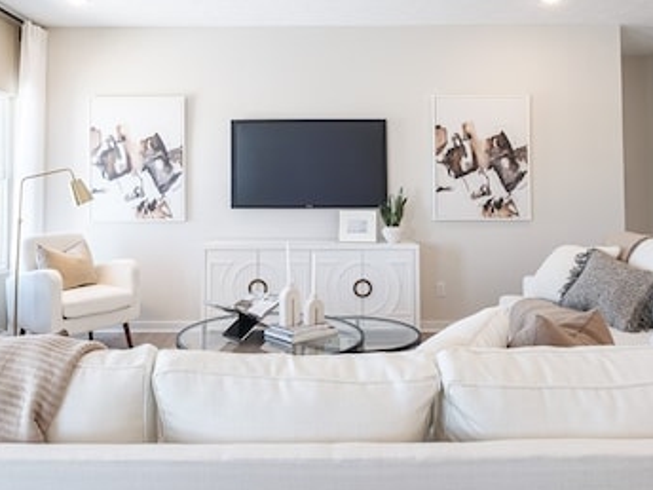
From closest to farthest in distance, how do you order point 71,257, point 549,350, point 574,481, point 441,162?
1. point 574,481
2. point 549,350
3. point 71,257
4. point 441,162

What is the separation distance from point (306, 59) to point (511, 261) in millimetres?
2279

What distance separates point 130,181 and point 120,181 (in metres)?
0.08

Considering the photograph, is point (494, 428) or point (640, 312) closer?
point (494, 428)

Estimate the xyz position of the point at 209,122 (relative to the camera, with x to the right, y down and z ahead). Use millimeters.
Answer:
(-940, -985, 4335)

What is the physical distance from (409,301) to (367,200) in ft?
2.80

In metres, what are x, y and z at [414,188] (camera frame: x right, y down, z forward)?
(0.69, -0.46, 4.45)

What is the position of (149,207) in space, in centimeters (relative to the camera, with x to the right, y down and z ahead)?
(-142, -30, 433)

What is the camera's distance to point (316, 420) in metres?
1.03

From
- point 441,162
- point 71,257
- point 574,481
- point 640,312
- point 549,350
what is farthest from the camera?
point 441,162

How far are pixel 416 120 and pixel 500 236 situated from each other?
1.13 m

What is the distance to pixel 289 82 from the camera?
171 inches

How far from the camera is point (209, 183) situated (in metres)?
4.37

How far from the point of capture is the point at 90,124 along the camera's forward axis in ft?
14.0

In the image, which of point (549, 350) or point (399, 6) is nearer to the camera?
point (549, 350)

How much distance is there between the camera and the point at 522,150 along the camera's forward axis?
4.43 m

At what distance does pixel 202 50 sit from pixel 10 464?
3907 millimetres

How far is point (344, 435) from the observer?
1034 mm

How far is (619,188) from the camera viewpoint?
449 centimetres

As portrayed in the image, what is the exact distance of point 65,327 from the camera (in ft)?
10.8

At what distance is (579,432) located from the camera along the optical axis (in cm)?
106

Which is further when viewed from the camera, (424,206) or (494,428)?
(424,206)

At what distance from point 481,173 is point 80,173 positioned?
10.5 ft
